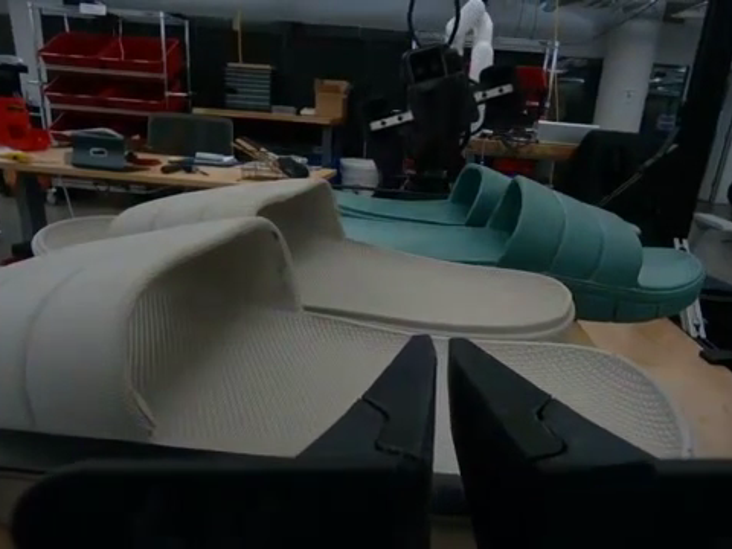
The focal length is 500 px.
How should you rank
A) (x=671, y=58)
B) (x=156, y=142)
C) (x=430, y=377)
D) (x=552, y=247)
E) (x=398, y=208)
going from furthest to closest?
1. (x=671, y=58)
2. (x=156, y=142)
3. (x=398, y=208)
4. (x=552, y=247)
5. (x=430, y=377)

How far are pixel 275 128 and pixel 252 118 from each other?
0.242 meters

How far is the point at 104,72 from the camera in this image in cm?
461.9

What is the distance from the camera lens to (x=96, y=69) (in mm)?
4632

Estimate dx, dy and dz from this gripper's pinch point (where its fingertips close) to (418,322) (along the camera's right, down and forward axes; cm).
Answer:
(0.5, 0.0, 9.7)

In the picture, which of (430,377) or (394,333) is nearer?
(430,377)

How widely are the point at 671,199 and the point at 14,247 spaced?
2.892 metres

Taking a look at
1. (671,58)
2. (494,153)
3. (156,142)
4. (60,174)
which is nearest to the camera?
(60,174)

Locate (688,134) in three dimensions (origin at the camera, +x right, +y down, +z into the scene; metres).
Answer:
(0.446, -0.193, 0.654)

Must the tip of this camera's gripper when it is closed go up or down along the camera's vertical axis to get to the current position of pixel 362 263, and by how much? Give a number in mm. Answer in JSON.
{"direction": "up", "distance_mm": 26}

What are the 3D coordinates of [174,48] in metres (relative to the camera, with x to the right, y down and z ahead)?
(-1.749, -2.078, 4.632)

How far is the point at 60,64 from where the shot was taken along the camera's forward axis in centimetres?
466.4

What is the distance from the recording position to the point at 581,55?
14.374 ft

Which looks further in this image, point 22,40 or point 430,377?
point 22,40

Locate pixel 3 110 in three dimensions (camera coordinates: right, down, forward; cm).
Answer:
(-178.6, -81.0, 253.6)

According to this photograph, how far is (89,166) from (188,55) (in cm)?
311.5

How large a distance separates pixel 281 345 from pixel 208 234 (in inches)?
1.94

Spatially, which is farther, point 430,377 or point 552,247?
point 552,247

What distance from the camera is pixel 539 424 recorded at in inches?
2.54

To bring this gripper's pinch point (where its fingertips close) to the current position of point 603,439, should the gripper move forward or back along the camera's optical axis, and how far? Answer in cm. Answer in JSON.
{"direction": "back", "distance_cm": 4.9}

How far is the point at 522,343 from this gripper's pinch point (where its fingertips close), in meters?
0.072

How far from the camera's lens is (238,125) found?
15.428 ft

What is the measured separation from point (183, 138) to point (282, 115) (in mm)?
1766

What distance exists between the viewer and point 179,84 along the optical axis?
4695 millimetres

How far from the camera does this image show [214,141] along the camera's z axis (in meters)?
2.861

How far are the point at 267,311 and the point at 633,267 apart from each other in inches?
8.02

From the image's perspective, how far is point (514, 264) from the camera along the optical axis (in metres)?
0.270
